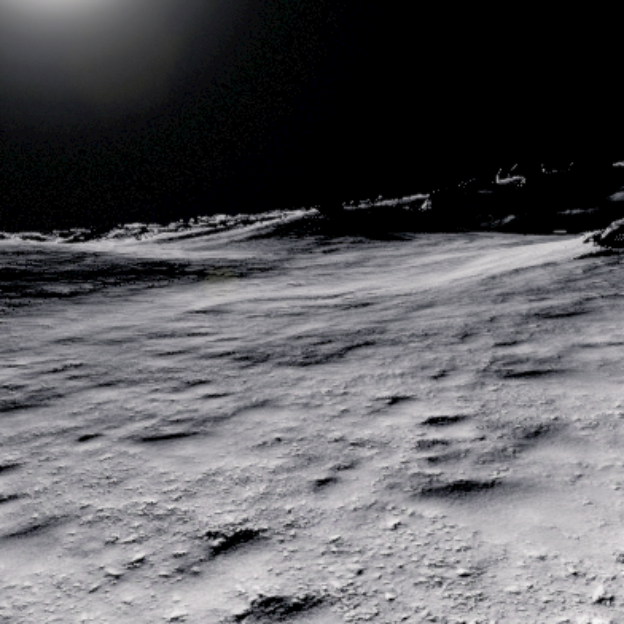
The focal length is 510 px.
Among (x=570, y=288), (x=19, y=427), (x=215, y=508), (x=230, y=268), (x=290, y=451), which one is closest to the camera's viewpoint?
(x=215, y=508)

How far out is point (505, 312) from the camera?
1302cm

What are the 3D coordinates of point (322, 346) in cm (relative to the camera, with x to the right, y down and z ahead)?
(19, 88, 1220)

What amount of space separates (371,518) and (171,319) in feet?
44.0

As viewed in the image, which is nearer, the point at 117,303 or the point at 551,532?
the point at 551,532

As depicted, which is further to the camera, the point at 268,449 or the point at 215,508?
the point at 268,449

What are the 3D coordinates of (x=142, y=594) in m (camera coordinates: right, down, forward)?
(-1.35, 2.25, 3.67)

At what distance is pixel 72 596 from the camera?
3.70 m

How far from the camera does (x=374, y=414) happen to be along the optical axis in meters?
7.37

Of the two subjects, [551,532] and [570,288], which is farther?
[570,288]

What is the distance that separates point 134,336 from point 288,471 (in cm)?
1028

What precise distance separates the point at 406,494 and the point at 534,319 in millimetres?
8228

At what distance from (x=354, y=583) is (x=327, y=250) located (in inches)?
1241

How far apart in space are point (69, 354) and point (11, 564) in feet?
32.1

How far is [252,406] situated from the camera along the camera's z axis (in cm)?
820

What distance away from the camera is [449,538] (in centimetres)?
421

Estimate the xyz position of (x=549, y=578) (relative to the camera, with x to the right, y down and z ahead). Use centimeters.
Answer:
(170, 194, 362)

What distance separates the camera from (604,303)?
12647mm

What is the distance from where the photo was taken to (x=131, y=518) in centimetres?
489

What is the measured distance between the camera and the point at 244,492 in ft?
17.3

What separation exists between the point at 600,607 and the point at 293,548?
7.36 feet

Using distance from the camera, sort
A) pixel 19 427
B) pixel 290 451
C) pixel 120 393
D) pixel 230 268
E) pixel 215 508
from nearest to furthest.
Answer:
pixel 215 508 < pixel 290 451 < pixel 19 427 < pixel 120 393 < pixel 230 268

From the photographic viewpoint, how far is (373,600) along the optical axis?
3.47m
